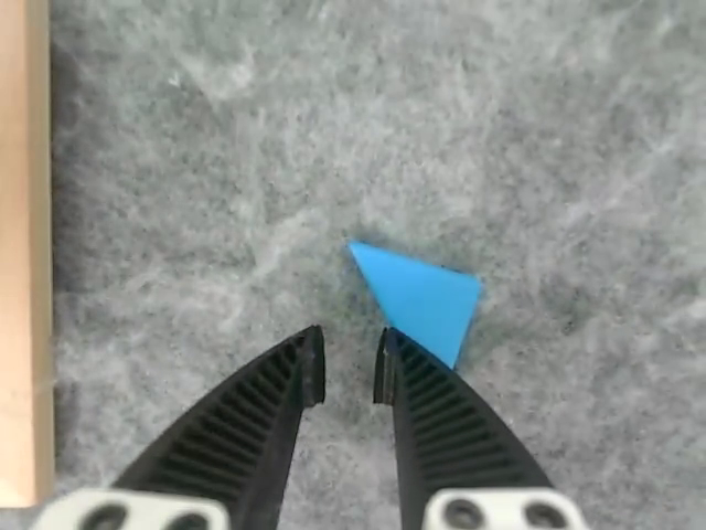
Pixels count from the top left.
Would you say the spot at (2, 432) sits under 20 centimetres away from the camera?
yep

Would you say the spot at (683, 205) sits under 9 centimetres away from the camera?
nope

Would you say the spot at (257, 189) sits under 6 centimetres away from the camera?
nope

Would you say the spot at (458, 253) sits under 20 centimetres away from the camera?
yep

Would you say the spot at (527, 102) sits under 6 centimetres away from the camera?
nope

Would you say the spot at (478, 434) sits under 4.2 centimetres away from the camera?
nope

